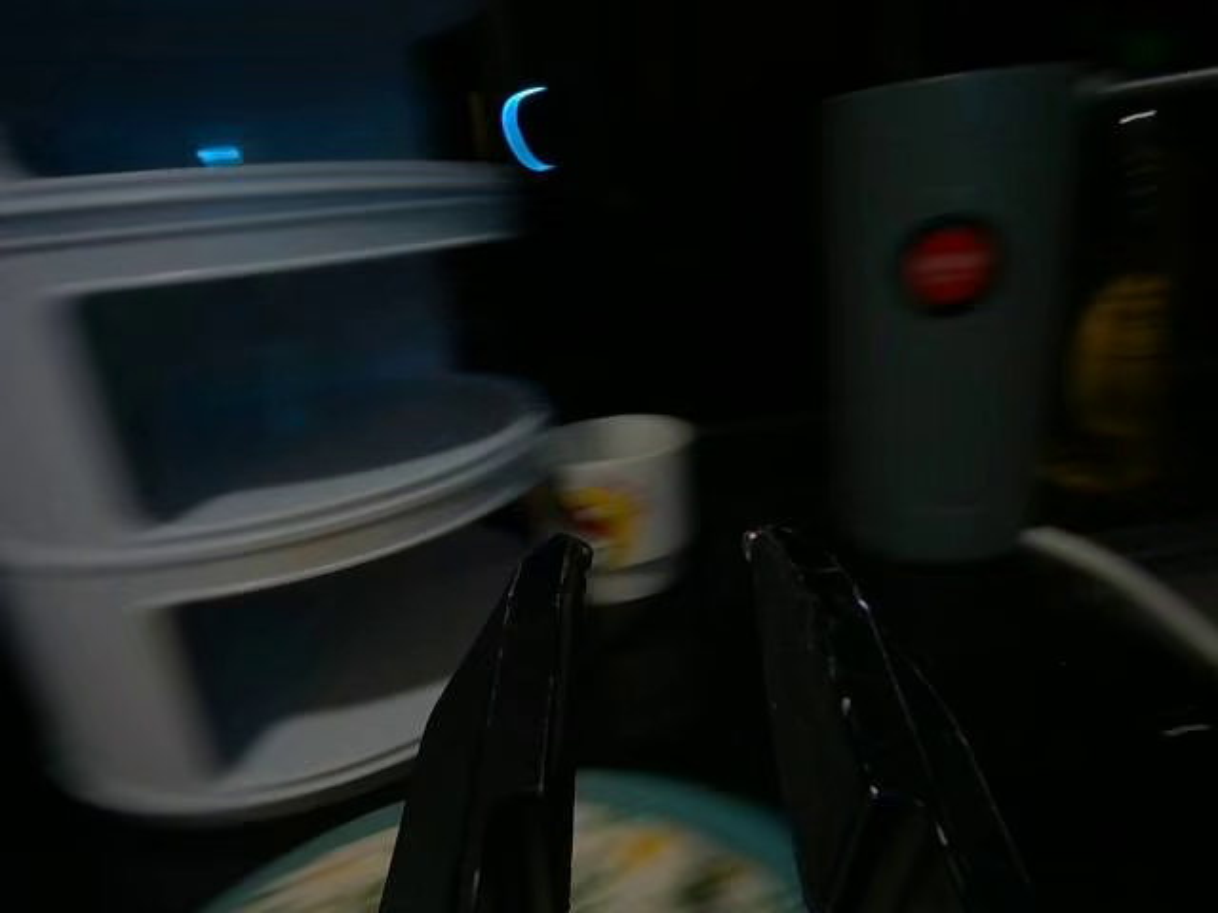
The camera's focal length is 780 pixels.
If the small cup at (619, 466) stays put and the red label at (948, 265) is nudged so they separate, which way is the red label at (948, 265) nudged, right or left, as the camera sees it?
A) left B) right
B
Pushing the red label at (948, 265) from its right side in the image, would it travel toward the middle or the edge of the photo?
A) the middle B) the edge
A
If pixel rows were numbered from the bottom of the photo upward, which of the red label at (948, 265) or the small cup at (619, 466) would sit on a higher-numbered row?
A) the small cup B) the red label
B
